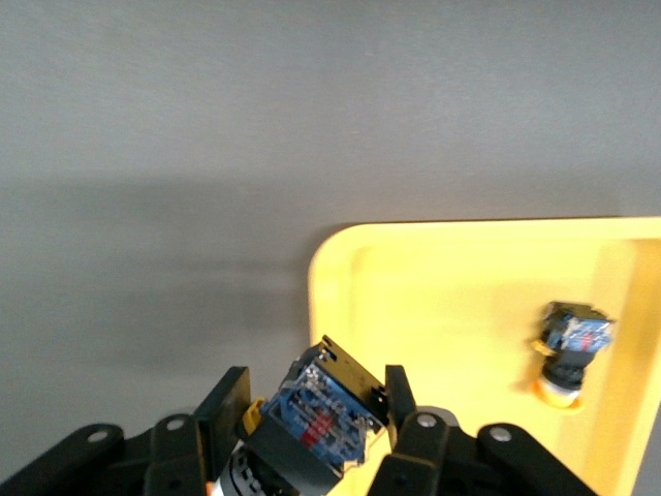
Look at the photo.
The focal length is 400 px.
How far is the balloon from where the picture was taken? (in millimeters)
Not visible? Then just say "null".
null
